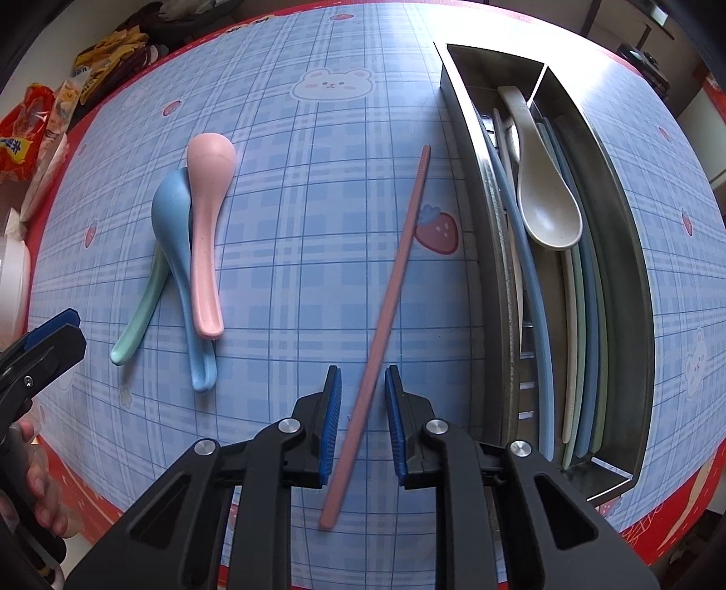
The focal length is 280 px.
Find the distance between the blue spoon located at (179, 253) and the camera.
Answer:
0.140 m.
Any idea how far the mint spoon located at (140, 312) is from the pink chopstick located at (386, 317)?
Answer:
0.165 m.
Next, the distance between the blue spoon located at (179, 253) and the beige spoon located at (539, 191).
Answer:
0.213 m.
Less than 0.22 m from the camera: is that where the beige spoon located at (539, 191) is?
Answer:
Yep.
